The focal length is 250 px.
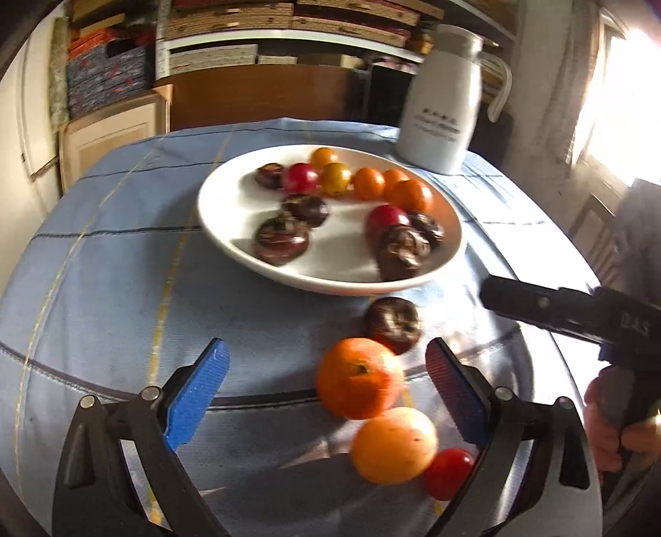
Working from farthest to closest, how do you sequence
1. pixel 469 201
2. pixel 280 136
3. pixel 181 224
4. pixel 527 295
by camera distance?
1. pixel 280 136
2. pixel 469 201
3. pixel 181 224
4. pixel 527 295

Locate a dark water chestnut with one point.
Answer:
(393, 324)

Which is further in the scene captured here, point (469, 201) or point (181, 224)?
point (469, 201)

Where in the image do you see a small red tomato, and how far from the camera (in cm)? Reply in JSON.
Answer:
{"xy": [447, 473], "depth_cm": 8.8}

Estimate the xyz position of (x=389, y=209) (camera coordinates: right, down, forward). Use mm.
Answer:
(52, -51, 200)

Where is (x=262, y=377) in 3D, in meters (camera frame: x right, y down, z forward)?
(-0.038, 0.063, 0.140)

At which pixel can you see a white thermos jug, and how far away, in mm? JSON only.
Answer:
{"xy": [444, 103], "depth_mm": 330}

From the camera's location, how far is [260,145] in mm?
397

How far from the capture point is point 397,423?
3.98 inches

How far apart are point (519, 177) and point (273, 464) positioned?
67.77 inches

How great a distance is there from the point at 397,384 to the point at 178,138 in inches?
22.24

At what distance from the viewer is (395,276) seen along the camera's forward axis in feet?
0.570

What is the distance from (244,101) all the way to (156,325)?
3.609 feet

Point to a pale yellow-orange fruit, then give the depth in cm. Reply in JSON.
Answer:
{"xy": [393, 445], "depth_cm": 9.1}

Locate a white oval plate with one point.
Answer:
[231, 240]

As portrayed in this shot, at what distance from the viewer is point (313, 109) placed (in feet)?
3.249

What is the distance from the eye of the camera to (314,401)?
13.4 cm

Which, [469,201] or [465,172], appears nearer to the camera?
[469,201]

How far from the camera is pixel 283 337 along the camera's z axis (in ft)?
0.529

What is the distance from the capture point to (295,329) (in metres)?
0.166

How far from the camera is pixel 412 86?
359 mm

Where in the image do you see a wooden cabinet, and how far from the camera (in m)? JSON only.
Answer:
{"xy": [265, 95], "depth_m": 0.895}

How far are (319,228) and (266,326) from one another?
0.108 meters
